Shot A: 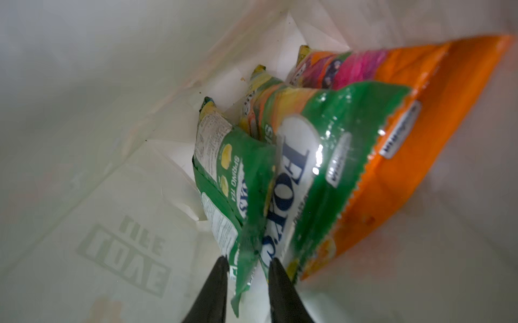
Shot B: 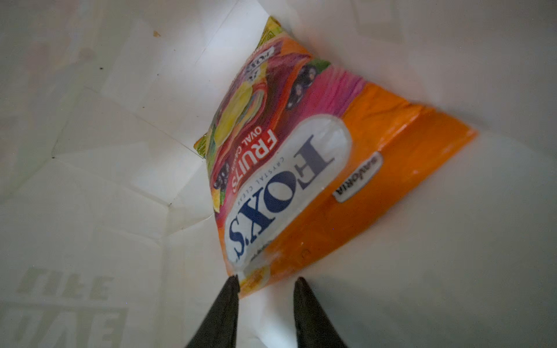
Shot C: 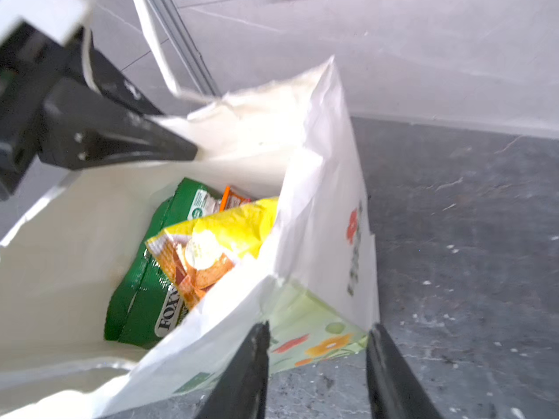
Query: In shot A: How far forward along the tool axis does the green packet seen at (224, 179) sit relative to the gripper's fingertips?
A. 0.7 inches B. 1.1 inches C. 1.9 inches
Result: C.
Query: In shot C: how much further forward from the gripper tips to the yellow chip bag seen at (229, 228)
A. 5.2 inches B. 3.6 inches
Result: B.
